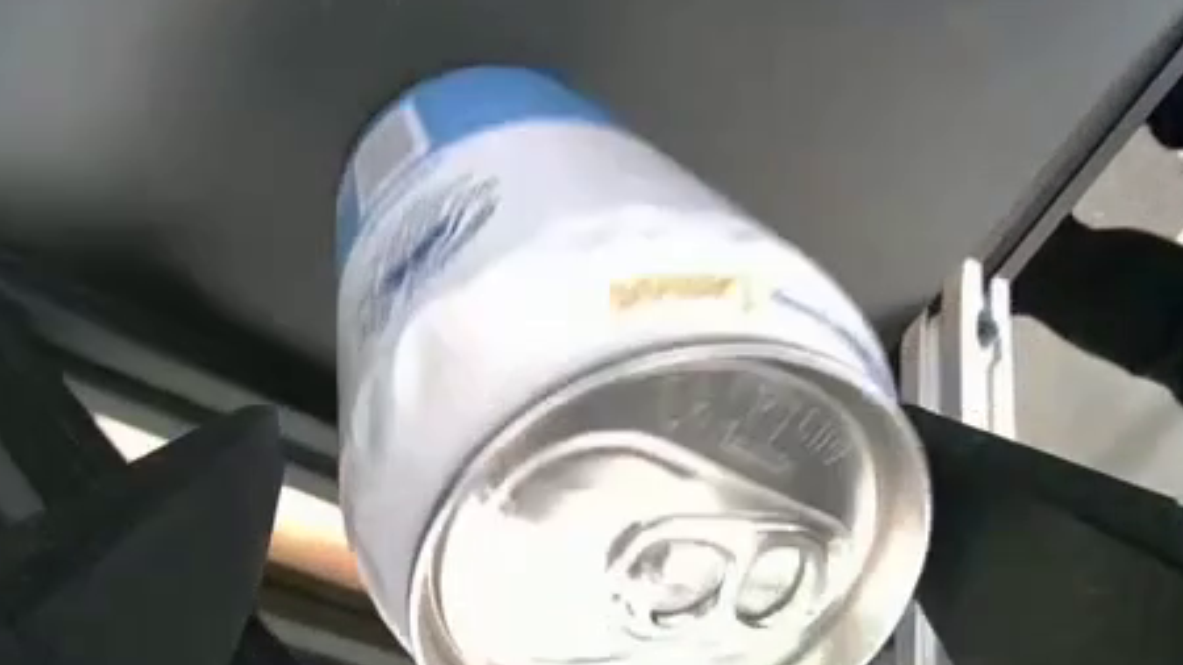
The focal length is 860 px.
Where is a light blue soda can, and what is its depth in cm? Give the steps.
Position in the image: (603, 484)
Endpoints: (343, 415), (905, 415)
Apparent span = 905 − 343 = 562 px
True span ≈ 5.9 cm
Depth = focal length × true span / apparent span = 860 × 5.9 / 562 = 9.0 cm
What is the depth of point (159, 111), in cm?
17.6
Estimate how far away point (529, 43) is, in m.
0.18
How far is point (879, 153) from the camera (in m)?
0.20
